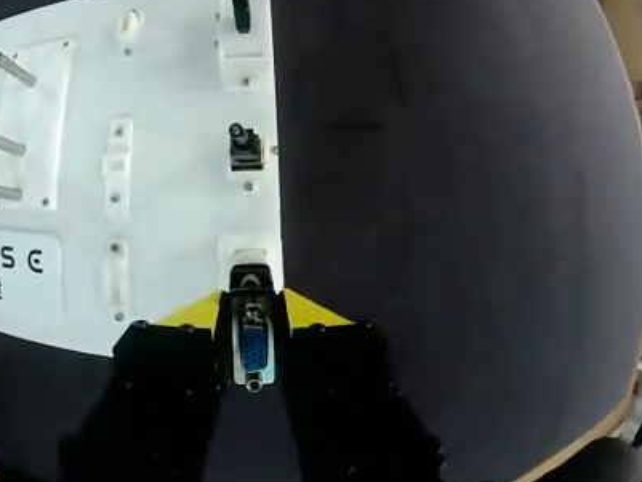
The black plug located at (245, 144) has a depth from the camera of 16.0 cm.
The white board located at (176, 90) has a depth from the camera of 17.3 cm.
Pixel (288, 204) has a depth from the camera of 19.5 cm.
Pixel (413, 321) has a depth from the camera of 21.2 cm.
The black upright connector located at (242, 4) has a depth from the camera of 13.6 cm.
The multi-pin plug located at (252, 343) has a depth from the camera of 12.1 cm.
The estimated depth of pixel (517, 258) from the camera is 22.6 cm.
